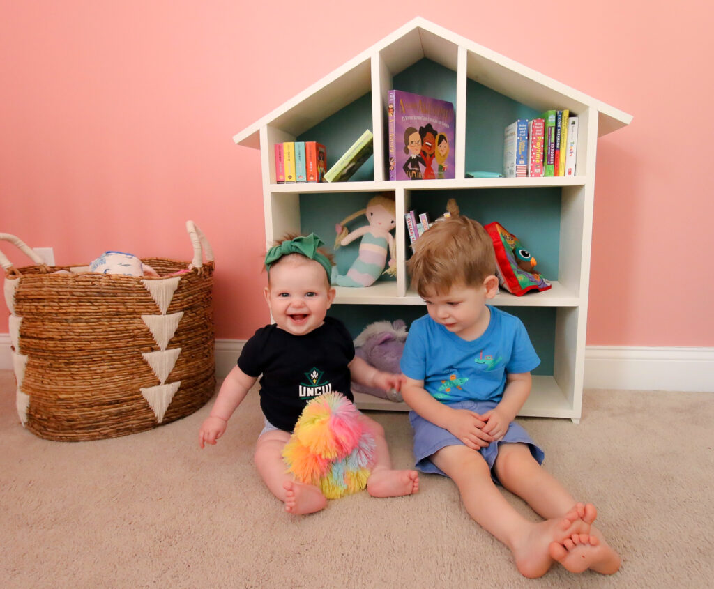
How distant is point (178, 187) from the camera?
1.60m

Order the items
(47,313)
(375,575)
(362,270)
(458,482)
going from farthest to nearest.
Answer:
(362,270) > (47,313) > (458,482) > (375,575)

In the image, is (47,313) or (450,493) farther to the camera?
(47,313)

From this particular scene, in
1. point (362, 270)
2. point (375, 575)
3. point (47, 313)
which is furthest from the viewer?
point (362, 270)

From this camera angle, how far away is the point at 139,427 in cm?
124

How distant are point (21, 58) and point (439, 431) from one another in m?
1.76

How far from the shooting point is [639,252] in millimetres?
1416

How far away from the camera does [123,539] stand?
0.83 m

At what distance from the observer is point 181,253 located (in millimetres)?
1643

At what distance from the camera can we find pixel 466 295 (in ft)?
3.17

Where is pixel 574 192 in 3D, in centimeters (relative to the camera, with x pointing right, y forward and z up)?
(56, 127, 26)

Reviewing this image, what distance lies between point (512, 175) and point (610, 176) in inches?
13.6

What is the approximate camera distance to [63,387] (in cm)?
118

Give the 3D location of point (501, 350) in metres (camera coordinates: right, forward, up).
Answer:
(0.31, 1.05, -0.12)

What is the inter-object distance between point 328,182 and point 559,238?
0.69 meters

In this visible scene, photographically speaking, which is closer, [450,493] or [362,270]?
[450,493]

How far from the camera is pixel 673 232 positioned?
1.39 m

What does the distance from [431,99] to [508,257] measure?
1.51 feet

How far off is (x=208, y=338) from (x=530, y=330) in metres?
0.95

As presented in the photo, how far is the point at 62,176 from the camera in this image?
1660 millimetres

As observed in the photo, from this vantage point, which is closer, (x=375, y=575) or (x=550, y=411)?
(x=375, y=575)

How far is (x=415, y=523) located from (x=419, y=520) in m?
0.01

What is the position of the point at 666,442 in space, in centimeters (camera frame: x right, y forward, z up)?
(72, 114, -34)
